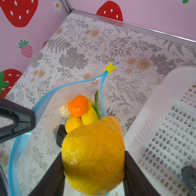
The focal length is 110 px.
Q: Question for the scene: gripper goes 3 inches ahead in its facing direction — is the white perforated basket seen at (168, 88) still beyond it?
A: yes
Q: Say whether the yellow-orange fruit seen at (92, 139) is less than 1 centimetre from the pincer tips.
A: no
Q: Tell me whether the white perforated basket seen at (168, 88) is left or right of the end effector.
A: right
